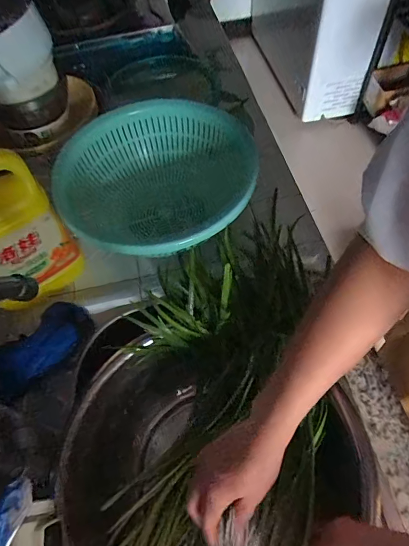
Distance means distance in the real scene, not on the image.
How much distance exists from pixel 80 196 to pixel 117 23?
0.540 m

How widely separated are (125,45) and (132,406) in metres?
0.661

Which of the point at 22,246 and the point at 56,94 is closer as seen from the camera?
the point at 22,246

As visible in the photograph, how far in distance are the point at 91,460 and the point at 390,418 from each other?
375 millimetres

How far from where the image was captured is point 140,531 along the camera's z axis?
439 mm

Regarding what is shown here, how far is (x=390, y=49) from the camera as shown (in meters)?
1.594

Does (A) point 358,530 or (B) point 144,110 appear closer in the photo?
(A) point 358,530

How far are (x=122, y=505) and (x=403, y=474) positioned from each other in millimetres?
339

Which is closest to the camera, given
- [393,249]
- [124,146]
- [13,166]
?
[393,249]

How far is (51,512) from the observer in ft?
1.174

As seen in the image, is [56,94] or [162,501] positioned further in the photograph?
[56,94]

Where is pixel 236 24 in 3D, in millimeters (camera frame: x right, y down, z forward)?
(182, -1424, 2148)

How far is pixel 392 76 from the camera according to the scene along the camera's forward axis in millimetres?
1687

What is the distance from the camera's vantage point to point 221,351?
0.528m

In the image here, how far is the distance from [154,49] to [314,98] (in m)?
1.247

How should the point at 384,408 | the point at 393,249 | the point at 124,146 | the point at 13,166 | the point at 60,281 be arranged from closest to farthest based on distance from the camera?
the point at 393,249 < the point at 13,166 < the point at 384,408 < the point at 60,281 < the point at 124,146

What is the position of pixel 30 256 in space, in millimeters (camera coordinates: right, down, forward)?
(-221, -21, 474)

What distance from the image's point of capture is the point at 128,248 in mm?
458

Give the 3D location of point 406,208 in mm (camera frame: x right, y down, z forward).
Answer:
(153, -49, 284)

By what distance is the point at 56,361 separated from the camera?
48.3 cm

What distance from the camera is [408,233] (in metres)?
0.289

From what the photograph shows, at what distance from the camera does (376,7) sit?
1.548 meters

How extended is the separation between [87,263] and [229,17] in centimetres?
203.9
